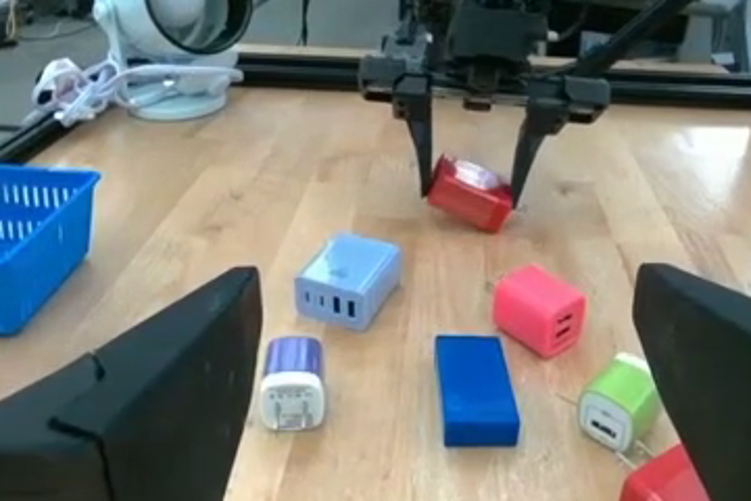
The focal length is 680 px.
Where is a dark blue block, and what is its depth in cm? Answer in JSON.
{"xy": [476, 389], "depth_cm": 32.6}
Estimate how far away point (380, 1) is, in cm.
337.0
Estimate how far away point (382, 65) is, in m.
0.493
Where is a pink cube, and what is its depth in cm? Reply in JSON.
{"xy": [543, 312], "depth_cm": 36.0}
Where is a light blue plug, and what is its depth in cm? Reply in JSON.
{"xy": [351, 282], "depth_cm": 38.6}
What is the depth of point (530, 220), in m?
0.510
